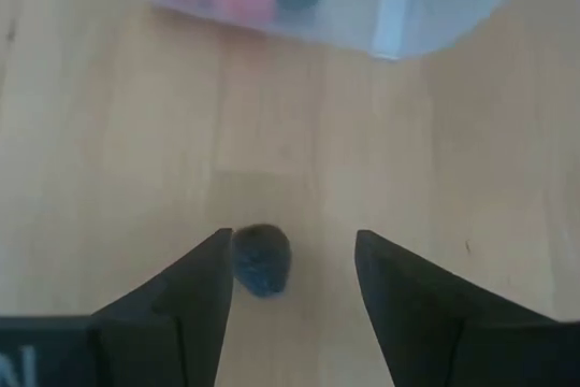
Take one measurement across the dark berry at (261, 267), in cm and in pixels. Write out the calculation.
Physical size ≈ 2.9 cm
Opposite edges: (261, 224), (261, 297)
Size in pixels = 297 - 224 = 73 px
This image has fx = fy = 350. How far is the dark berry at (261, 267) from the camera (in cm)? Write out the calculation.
Distance = focal length · physical size / size in pixels = 350 · 2.9 / 73 = 13.9 cm
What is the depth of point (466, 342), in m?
0.057
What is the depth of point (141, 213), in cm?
15.0
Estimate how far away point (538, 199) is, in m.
0.154
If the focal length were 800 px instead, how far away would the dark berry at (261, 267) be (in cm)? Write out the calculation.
Distance = focal length · physical size / size in pixels = 800 · 2.9 / 73 = 31.8 cm
